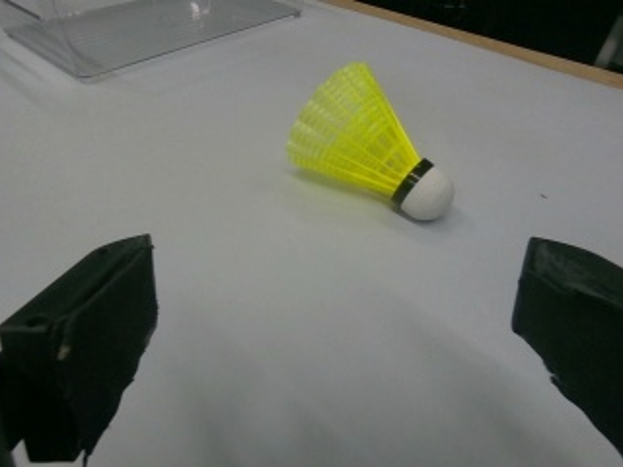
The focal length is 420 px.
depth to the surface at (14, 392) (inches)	2.3
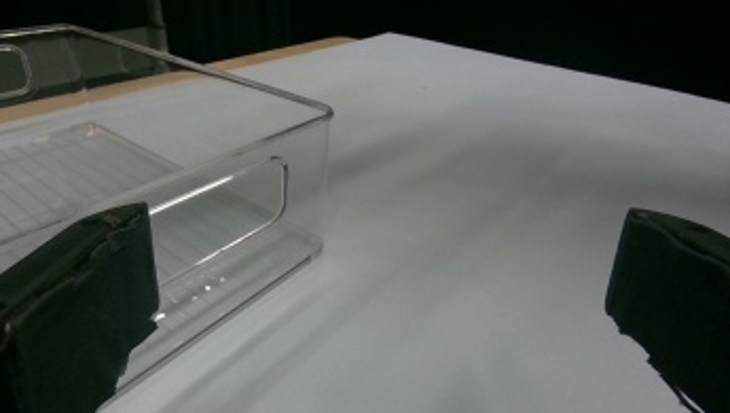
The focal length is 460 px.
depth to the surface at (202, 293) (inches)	7.0
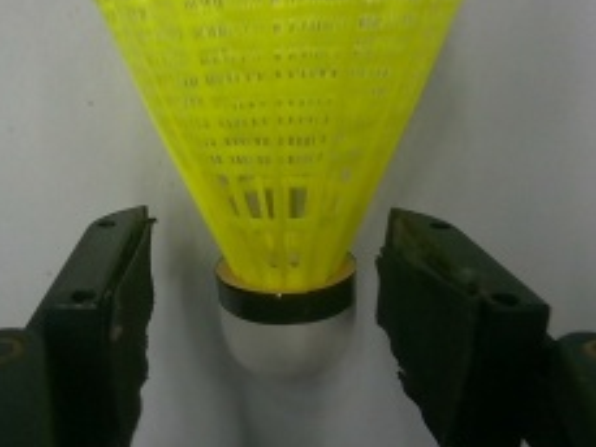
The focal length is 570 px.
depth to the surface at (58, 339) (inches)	2.5
